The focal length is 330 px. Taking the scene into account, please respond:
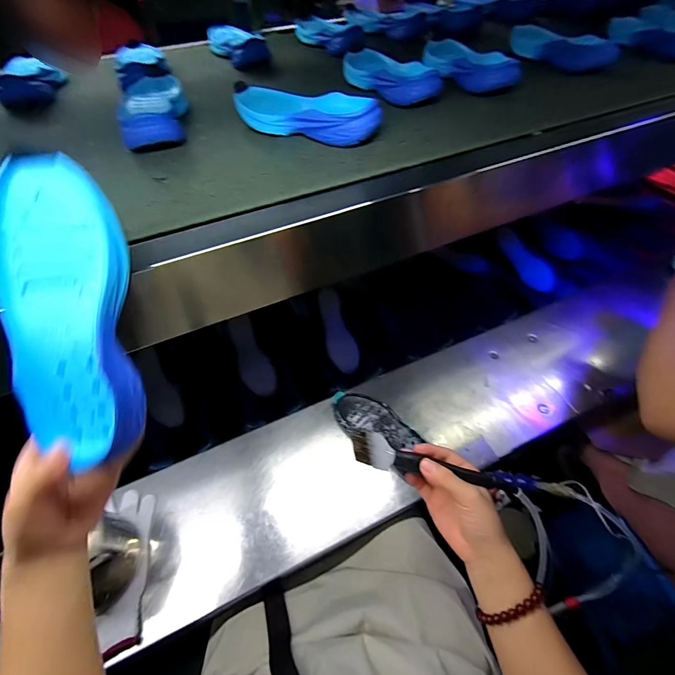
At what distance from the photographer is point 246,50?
0.658 metres

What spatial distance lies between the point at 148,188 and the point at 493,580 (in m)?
0.552

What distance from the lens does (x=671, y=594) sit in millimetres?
678

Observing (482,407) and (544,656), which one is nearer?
(544,656)

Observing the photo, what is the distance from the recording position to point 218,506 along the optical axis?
575mm

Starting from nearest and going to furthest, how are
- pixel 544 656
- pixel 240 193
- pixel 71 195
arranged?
pixel 71 195
pixel 544 656
pixel 240 193

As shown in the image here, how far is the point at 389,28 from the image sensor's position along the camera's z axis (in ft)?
2.458

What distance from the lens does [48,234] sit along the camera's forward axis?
25.6cm

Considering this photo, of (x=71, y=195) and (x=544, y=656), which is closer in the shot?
(x=71, y=195)

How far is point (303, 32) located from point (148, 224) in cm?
75.0

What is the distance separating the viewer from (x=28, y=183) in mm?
245

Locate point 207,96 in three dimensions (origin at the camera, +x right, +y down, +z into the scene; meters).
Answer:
(-0.224, -0.416, 0.577)

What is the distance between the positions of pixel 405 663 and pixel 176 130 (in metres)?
0.733

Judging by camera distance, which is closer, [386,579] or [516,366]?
[386,579]

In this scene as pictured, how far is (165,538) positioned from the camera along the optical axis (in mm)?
539

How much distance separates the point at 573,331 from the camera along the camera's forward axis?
785mm

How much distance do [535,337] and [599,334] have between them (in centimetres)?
13.4

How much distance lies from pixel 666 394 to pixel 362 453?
497 millimetres

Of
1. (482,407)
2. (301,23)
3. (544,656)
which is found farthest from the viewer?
(301,23)

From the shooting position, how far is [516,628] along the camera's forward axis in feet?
0.970

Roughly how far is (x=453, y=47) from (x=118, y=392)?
79.7cm

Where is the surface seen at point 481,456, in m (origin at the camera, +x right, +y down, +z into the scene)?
(0.260, 0.215, 0.604)

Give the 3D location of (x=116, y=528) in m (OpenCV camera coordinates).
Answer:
(-0.350, 0.303, 0.530)
